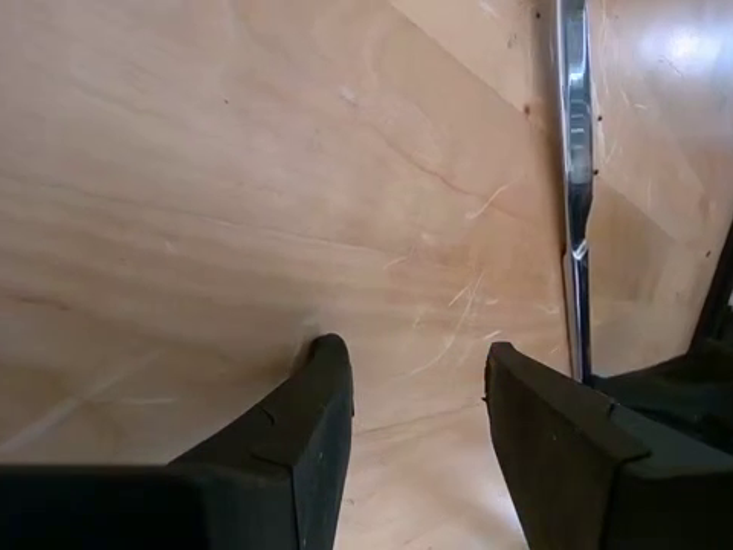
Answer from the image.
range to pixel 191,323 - 8.1 cm
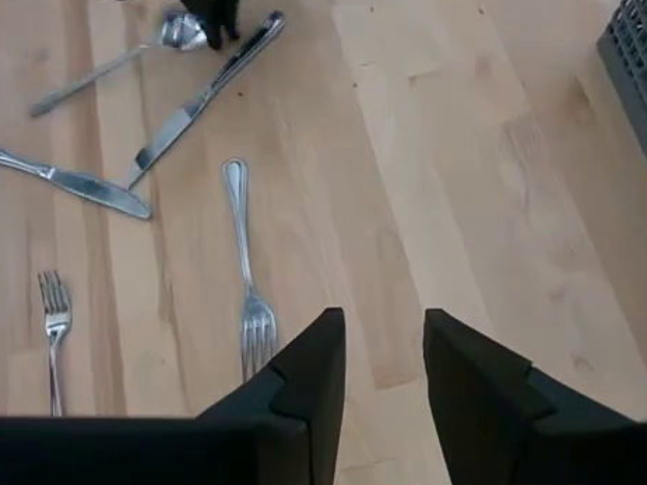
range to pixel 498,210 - 35.1 cm
